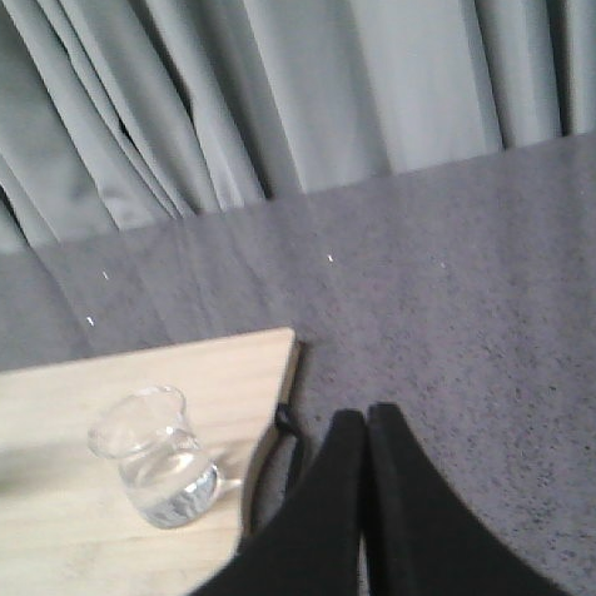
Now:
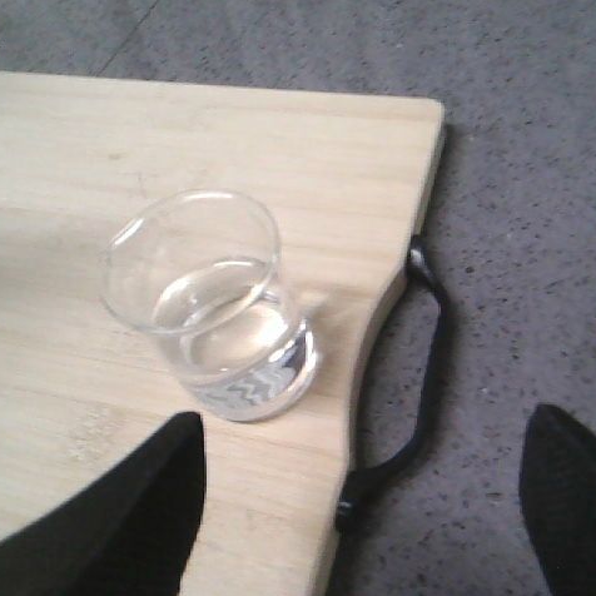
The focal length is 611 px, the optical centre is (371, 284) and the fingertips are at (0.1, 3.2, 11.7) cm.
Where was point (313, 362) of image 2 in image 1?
[219, 485]
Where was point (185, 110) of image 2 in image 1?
[128, 368]
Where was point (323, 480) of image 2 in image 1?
[228, 542]
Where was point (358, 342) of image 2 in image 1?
[247, 467]
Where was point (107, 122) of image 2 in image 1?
[76, 386]
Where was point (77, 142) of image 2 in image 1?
[56, 403]
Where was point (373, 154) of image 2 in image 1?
[252, 365]
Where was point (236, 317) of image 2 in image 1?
[170, 463]
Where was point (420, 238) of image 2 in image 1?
[286, 406]
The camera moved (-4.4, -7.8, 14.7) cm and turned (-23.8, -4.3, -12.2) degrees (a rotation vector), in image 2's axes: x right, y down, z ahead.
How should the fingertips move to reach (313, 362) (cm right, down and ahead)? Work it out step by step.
In image 1: (219, 485)
Lens distortion: small
Without the rotation = (219, 485) rotated by (23.8, 4.3, 12.2) degrees = (261, 195)
Disparity in y = 195 − 362 = -167 px
Pixels from centre = 195 − 284 = -89 px
Depth = (focal length × move down − pixels from centre × move ahead) ÷ disparity = (611 × (-7.8) − (-89) × 14.7) ÷ (-167) = (-4765.8 − (-1308.3)) ÷ (-167) = -3457.5 ÷ (-167) = 20.7 cm
Right of the camera = (x − centre x) × depth ÷ focal length = (313 − 371) × 20.7 ÷ 611 = -2.0 cm
Down from the camera = (y − centre y) × depth ÷ focal length = (362 − 284) × 20.7 ÷ 611 = 2.6 cm
From the fingertips = (right, down, depth) − fingertips = (-2.0, 2.6, 20.7) − (0.1, 3.2, 11.7) = (-2.1, -0.6, 9.0) cm
If I closed now, would that point be between the fingertips? no
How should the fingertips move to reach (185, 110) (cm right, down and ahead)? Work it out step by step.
In image 1: (128, 368)
Lens distortion: small
Without the rotation = (128, 368) rotated by (23.8, 4.3, 12.2) degrees = (185, 61)
Disparity in y = 61 − 110 = -49 px
Pixels from centre = 61 − 284 = -223 px
Depth = (focal length × move down − pixels from centre × move ahead) ÷ disparity = (611 × (-7.8) − (-223) × 14.7) ÷ (-49) = (-4765.8 − (-3278.1)) ÷ (-49) = -1487.7 ÷ (-49) = 30.4 cm
Right of the camera = (x − centre x) × depth ÷ focal length = (185 − 371) × 30.4 ÷ 611 = -9.3 cm
Down from the camera = (y − centre y) × depth ÷ focal length = (110 − 284) × 30.4 ÷ 611 = -8.7 cm
From the fingertips = (right, down, depth) − fingertips = (-9.3, -8.7, 30.4) − (0.1, 3.2, 11.7) = (-9.4, -11.9, 18.7) cm
If I closed now, would that point be between the fingertips? no
